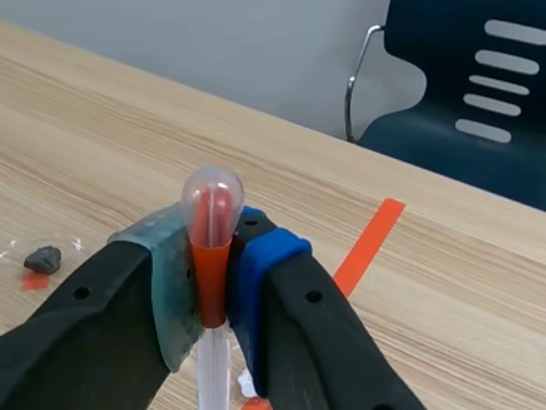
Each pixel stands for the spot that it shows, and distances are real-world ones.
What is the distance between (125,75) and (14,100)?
0.129 meters

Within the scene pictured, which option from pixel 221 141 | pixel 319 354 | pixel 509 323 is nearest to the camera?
pixel 319 354

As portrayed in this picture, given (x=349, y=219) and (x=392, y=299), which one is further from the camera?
(x=349, y=219)

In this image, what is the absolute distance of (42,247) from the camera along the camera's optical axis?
1.605 feet

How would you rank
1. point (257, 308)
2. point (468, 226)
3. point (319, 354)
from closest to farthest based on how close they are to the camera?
point (319, 354), point (257, 308), point (468, 226)

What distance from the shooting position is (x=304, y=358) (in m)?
0.078

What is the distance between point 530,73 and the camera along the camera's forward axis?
1022 millimetres

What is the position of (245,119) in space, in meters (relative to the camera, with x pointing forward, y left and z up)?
(0.637, 0.030, 0.093)

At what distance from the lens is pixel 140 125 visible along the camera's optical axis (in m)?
0.622

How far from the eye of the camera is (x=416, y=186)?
0.568 meters

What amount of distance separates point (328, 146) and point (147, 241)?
1.706 feet

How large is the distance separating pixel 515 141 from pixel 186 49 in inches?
26.42

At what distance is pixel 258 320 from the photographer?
0.332 feet

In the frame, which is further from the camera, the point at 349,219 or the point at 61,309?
the point at 349,219

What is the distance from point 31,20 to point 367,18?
2.117 feet

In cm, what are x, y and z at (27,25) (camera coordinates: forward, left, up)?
(110.8, 47.0, 34.3)

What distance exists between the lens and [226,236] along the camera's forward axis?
0.342 ft

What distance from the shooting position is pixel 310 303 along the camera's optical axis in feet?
0.282

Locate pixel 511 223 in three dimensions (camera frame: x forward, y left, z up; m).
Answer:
(0.537, -0.220, -0.017)

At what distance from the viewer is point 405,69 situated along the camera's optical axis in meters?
1.201

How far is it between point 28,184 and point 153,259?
1.626 ft

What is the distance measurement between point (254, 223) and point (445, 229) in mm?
446

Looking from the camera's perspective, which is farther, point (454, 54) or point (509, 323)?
point (454, 54)
